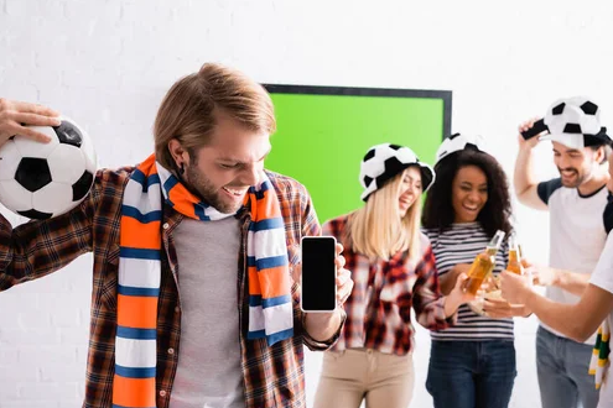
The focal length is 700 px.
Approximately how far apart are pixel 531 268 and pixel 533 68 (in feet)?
4.93

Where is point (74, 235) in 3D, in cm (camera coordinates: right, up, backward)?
(-46, -6, -140)

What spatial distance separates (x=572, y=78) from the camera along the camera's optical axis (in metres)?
3.65

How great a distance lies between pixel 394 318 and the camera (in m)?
2.54

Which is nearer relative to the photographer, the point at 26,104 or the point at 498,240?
the point at 26,104

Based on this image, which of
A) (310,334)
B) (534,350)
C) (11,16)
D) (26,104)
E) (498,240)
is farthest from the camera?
(534,350)

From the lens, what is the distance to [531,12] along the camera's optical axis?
11.8 feet

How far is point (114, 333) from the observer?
1.47 m

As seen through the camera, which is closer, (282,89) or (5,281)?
(5,281)

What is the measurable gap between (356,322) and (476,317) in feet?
1.55

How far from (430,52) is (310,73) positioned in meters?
0.64

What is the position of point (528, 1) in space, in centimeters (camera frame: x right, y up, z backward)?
(115, 105, -360)

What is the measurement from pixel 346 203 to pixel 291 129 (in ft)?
1.49

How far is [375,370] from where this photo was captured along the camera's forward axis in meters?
2.50

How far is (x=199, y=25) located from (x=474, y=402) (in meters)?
2.03

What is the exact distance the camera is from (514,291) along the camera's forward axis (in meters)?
2.35

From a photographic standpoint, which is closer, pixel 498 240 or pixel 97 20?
pixel 498 240

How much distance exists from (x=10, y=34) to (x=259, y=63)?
110 cm

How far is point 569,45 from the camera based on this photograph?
3.65 meters

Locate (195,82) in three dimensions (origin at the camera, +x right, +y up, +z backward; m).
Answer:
(-0.23, 0.26, -1.46)

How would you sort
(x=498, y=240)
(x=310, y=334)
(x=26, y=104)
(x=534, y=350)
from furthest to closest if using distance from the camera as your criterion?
1. (x=534, y=350)
2. (x=498, y=240)
3. (x=310, y=334)
4. (x=26, y=104)

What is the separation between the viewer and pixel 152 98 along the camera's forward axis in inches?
127

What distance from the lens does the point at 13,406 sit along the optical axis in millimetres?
3147
